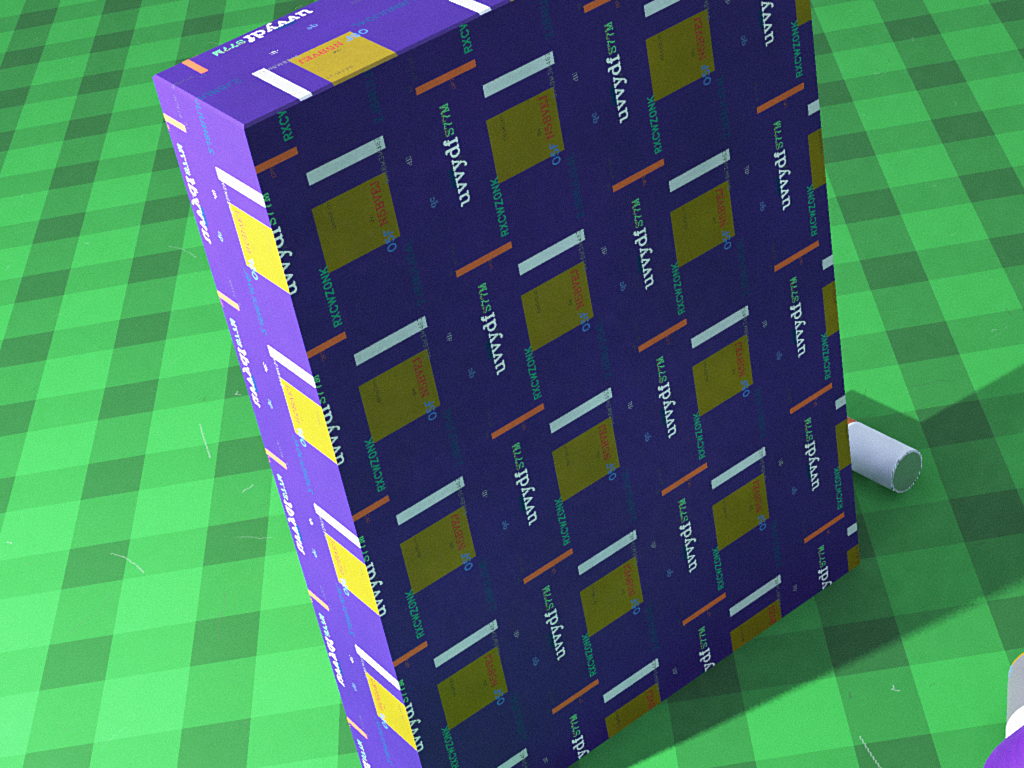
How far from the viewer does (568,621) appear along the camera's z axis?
649 millimetres

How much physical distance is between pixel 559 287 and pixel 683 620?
15.5 cm

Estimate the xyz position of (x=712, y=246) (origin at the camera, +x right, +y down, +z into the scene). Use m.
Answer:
(0.064, -0.044, 0.622)

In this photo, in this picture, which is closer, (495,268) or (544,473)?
(495,268)

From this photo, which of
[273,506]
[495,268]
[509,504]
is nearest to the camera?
[495,268]

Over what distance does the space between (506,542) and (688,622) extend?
10.1 centimetres

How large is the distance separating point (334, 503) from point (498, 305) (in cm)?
7.6

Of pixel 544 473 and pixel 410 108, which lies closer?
pixel 410 108

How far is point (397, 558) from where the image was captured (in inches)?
23.25

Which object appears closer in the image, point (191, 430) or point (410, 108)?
point (410, 108)

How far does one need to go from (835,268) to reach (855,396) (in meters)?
0.101

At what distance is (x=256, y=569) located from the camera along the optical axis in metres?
0.797

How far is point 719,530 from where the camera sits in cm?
67.9

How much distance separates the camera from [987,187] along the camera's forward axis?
940 millimetres

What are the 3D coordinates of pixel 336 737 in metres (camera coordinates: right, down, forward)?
(-0.064, 0.128, 0.710)

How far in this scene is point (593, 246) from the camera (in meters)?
0.590

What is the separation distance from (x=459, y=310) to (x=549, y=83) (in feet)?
0.229

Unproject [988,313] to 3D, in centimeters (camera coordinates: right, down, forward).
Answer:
(20.8, -3.1, 85.6)

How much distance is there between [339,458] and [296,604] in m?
0.226

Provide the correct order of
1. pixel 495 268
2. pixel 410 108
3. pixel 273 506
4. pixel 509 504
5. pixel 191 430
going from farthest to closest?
pixel 191 430, pixel 273 506, pixel 509 504, pixel 495 268, pixel 410 108

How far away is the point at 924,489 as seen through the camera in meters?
0.767

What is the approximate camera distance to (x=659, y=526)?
0.659 metres

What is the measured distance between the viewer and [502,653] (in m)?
0.635
